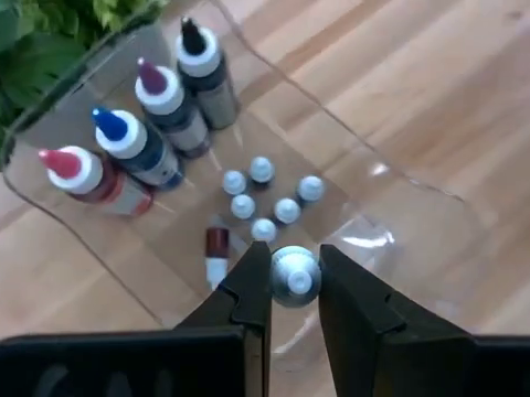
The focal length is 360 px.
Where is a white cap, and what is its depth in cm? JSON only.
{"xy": [242, 202], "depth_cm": 26.2}
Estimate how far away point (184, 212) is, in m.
0.307
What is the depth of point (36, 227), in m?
0.305
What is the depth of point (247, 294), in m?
0.072
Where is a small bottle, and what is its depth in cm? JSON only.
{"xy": [83, 174], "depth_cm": 21.4}
